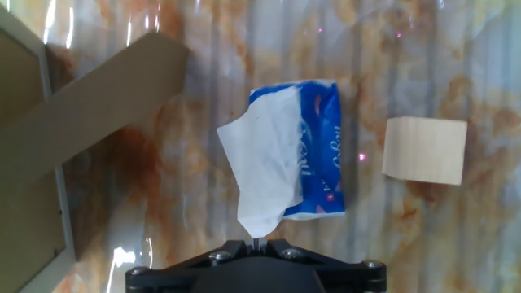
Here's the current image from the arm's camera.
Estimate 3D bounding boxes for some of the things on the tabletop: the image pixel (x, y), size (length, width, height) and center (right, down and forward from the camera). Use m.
1. wooden block: [425, 150], [0.063, 0.060, 0.059], [0.163, 0.004, 0.379] m
2. blue tissue pack: [322, 195], [0.139, 0.089, 0.056], [0.047, 0.004, 0.386] m

